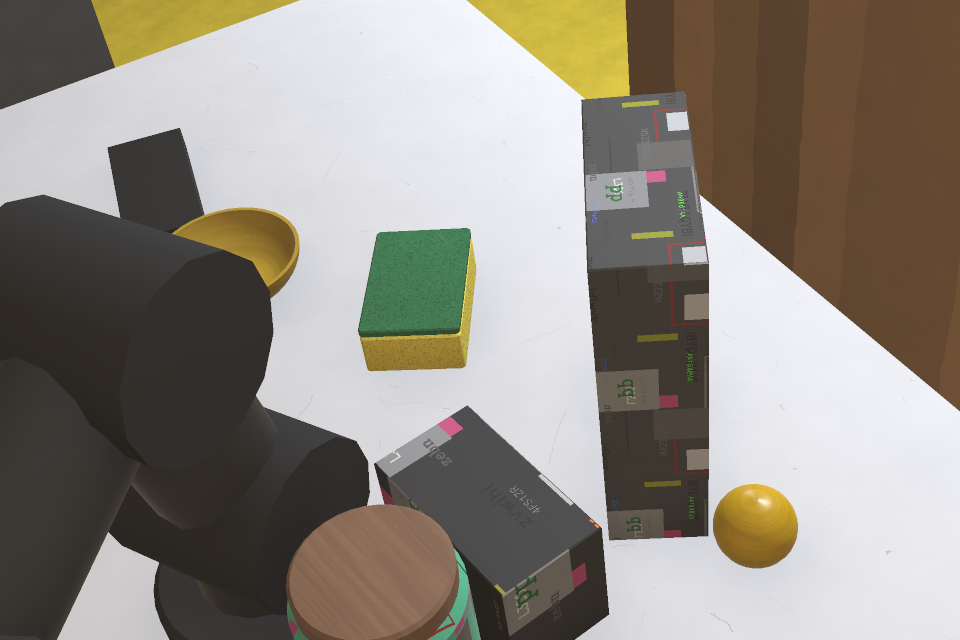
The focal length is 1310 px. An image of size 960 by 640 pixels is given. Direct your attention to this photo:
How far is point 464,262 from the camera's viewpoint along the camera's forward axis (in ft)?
3.025

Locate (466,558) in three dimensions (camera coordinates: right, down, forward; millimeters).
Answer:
(-7, 124, 684)

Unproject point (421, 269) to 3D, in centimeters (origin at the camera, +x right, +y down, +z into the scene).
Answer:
(-4.1, -3.6, 92.2)

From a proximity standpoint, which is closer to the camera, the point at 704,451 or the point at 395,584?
the point at 395,584

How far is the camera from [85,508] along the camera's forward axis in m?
0.546

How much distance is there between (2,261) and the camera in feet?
1.838

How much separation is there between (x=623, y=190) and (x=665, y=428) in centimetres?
13.3

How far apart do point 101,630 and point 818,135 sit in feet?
2.765

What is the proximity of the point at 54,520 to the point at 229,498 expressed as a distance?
0.125 m

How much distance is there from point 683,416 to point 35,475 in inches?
13.26

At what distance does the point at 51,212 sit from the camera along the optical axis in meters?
0.581

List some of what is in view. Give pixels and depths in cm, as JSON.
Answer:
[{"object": "ball", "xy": [755, 526], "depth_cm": 72.3}, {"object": "sponge", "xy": [418, 300], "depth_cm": 89.8}]

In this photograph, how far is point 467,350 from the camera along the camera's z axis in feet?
2.984

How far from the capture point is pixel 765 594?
29.15 inches

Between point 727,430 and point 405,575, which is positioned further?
point 727,430

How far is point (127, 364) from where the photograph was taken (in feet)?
1.720

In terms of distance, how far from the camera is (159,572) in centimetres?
75.9
